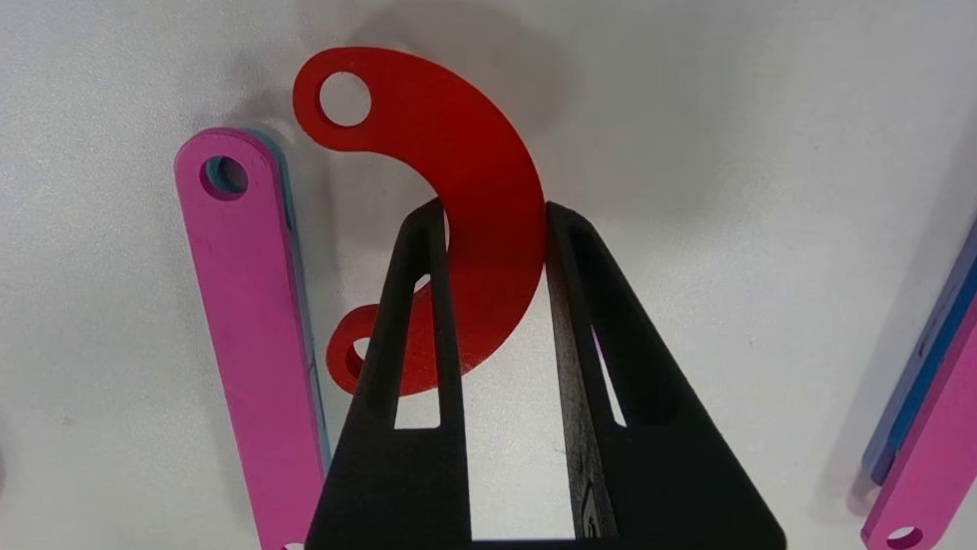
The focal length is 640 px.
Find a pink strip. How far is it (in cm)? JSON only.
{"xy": [238, 233], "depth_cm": 13.3}
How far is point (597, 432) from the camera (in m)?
0.08
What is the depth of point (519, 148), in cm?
11.4
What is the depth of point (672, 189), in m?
0.14
